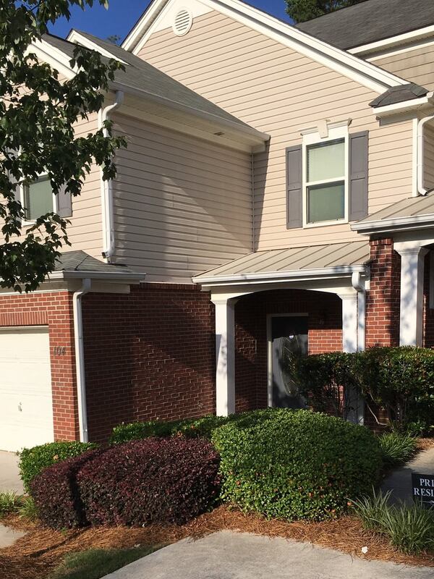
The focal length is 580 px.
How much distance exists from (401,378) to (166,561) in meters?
4.44

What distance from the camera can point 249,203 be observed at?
12898 millimetres

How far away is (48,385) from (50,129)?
5500 millimetres

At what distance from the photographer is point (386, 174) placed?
1098 cm

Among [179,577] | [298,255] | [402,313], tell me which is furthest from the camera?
[298,255]

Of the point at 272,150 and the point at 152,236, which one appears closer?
the point at 152,236

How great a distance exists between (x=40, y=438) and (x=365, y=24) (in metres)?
12.6

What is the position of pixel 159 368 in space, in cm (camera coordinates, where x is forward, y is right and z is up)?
(1054, -105, -143)

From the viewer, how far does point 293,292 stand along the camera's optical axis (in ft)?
39.3

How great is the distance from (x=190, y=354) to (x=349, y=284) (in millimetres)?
3402

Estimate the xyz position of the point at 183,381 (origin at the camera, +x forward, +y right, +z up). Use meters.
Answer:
(11.05, -0.64, -1.76)

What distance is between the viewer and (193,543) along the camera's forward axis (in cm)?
536

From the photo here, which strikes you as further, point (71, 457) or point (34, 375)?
point (34, 375)

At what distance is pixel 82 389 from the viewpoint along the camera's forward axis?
9.06m

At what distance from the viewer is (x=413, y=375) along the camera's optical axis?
26.2ft

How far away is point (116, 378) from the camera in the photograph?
972cm

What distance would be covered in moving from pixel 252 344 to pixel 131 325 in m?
3.36

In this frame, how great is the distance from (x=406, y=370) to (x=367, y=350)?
0.93m

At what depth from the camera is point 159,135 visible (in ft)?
35.8

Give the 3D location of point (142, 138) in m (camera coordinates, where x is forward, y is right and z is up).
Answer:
(10.57, -1.35, 2.75)

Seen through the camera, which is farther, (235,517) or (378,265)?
(378,265)

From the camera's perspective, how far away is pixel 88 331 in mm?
9266

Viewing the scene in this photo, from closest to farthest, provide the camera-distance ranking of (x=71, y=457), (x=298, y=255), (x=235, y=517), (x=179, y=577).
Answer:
1. (x=179, y=577)
2. (x=235, y=517)
3. (x=71, y=457)
4. (x=298, y=255)
